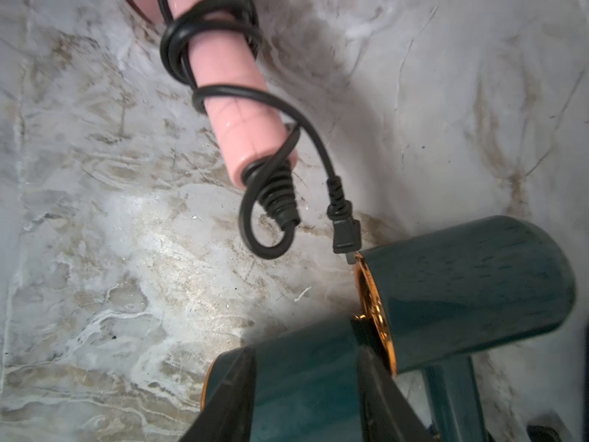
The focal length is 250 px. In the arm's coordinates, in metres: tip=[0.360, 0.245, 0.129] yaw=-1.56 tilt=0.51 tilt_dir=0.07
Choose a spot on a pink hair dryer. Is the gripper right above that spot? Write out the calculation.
Pink hair dryer: pixel (210, 42)
Where the gripper would land: (313, 291)
Offset right in the picture ~ -0.054 m
Offset up in the picture ~ 0.139 m
Picture right, in the arm's axes = (cos(yaw), sin(yaw)) = (cos(-1.56), sin(-1.56)) = (0.011, -1.000)
Picture up, in the arm's axes = (-sin(yaw), cos(yaw)) = (1.000, 0.011)
Move = offset right * picture right + offset up * picture up = -0.054 * (0.011, -1.000) + 0.139 * (1.000, 0.011) = (0.138, 0.056) m
Goal = tip + move = (0.360, 0.245) + (0.138, 0.056) = (0.498, 0.301) m
Distance to move = sqrt(0.138**2 + 0.056**2) = 0.149 m
Lined up (within 0.02 m)? 0.149 >= 0.02, so no
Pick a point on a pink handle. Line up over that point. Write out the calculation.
Pink handle: pixel (249, 129)
Where the gripper would land: (313, 291)
Offset right in the picture ~ -0.030 m
Offset up in the picture ~ 0.092 m
Picture right, in the arm's axes = (cos(yaw), sin(yaw)) = (cos(-1.56), sin(-1.56)) = (0.011, -1.000)
Picture up, in the arm's axes = (-sin(yaw), cos(yaw)) = (1.000, 0.011)
Move = offset right * picture right + offset up * picture up = -0.030 * (0.011, -1.000) + 0.092 * (1.000, 0.011) = (0.092, 0.031) m
Goal = tip + move = (0.360, 0.245) + (0.092, 0.031) = (0.452, 0.276) m
Distance to move = sqrt(0.092**2 + 0.031**2) = 0.097 m
Lined up to begin with (within 0.02 m)? 0.097 >= 0.02, so no
